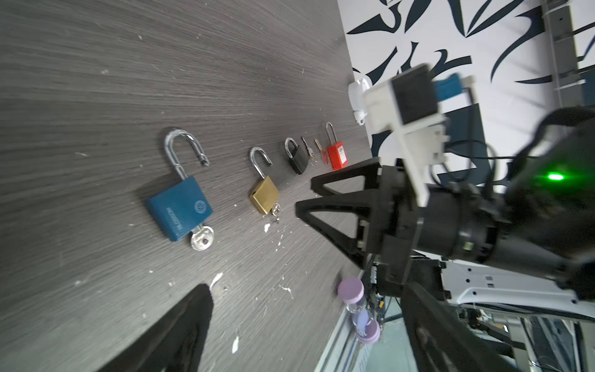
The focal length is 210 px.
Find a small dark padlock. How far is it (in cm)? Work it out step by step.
Position in the image: (298, 155)
Opposite edges: (292, 139), (303, 172)
Size in the image = √((303 - 292)² + (172 - 139)²) = 35 px
True size ≈ 4.9 cm
Distance from the camera = focal length · true size / size in the image = 210 · 4.9 / 35 = 29.4 cm
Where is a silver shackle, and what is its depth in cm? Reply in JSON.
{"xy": [178, 132], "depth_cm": 17.2}
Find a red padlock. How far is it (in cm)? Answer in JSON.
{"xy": [335, 150], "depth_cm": 40.0}
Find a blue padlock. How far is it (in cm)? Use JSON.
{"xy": [180, 210], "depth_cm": 15.6}
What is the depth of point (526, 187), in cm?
12.9
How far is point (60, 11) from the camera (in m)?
0.130
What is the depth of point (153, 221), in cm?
15.3
